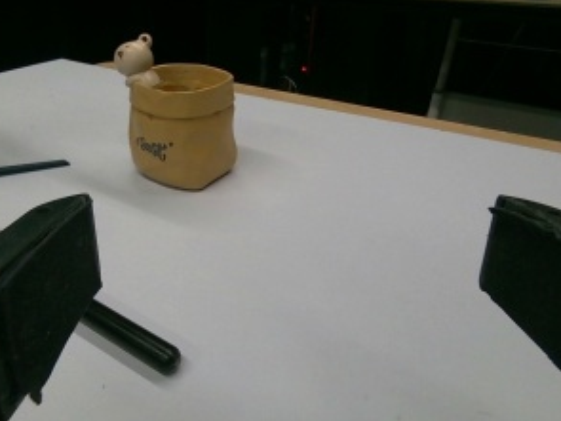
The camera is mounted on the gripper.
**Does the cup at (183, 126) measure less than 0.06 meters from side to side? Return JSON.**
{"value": false}

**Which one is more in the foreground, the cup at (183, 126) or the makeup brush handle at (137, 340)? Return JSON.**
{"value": "makeup brush handle"}

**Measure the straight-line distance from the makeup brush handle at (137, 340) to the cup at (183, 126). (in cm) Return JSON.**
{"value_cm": 15.2}

